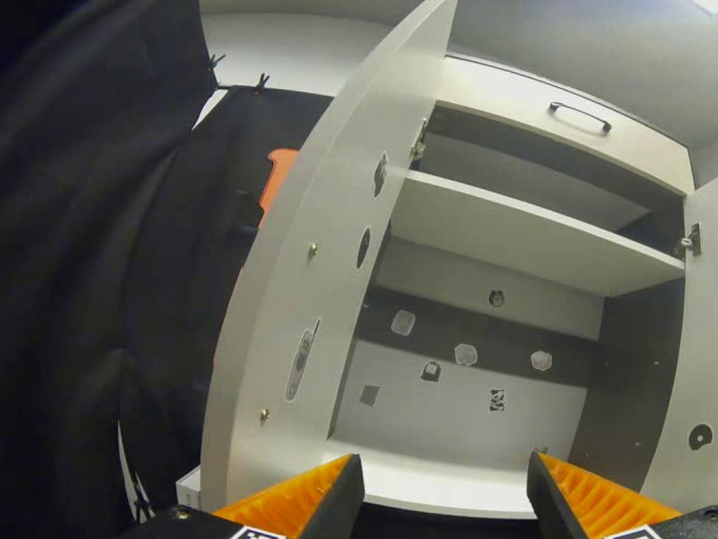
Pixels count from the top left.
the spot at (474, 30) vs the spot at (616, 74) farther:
spot at (474, 30)
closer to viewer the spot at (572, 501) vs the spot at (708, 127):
spot at (572, 501)
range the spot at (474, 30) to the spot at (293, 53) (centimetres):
93.1
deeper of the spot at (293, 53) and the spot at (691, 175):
spot at (293, 53)
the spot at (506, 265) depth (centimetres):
64.4
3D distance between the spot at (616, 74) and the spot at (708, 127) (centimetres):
55.7
